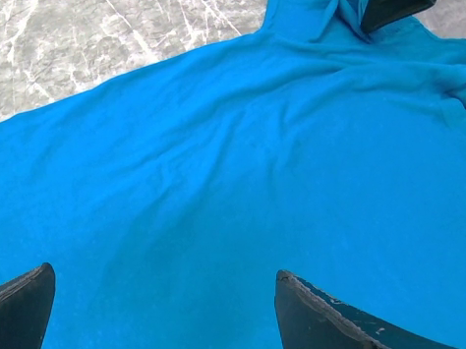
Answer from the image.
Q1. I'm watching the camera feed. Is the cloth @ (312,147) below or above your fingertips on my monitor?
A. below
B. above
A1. B

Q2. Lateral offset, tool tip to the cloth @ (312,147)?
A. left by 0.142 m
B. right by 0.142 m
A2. B

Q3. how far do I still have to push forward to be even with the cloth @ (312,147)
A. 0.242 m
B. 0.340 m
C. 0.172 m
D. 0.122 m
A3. A

